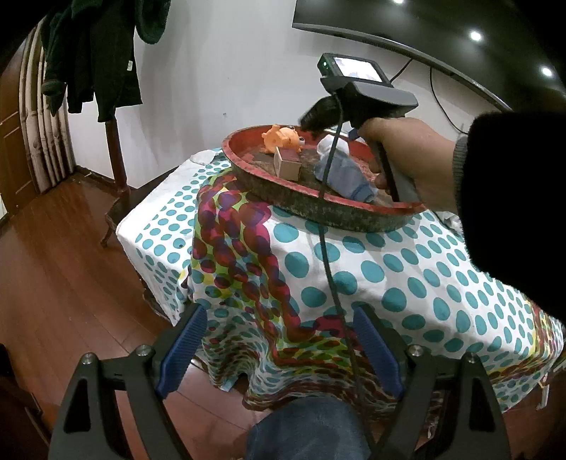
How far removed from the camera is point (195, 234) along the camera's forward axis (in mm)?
260

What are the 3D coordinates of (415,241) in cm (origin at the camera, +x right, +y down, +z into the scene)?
(16.8, -0.4, 23.2)

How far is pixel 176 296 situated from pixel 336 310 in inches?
10.67

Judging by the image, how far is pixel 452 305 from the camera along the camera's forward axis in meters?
0.16

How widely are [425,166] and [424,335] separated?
0.529 feet

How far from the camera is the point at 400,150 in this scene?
0.14m

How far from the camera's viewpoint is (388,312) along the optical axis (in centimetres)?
17.6

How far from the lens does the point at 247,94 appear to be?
58.2 cm

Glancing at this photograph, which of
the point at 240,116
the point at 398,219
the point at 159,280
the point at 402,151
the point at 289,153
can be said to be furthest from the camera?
the point at 240,116

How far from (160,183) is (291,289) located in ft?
1.67

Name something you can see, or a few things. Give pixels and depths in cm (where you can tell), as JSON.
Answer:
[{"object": "small cardboard box", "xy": [288, 164], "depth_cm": 27.0}, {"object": "grey-blue sock", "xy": [345, 173], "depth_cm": 26.3}, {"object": "wooden floor", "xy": [71, 283]}, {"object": "round red tray", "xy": [248, 177]}, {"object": "orange toy animal", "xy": [283, 137], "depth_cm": 31.8}]

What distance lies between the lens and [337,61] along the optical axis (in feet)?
0.60

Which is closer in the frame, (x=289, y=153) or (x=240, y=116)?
(x=289, y=153)

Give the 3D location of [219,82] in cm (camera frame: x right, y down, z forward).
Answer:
(-20.8, -55.9, 58.2)

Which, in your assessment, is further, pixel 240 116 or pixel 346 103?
pixel 240 116

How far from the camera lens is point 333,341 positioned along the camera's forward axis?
253 millimetres

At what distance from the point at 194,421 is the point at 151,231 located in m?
0.60

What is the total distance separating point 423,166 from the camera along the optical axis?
0.13m
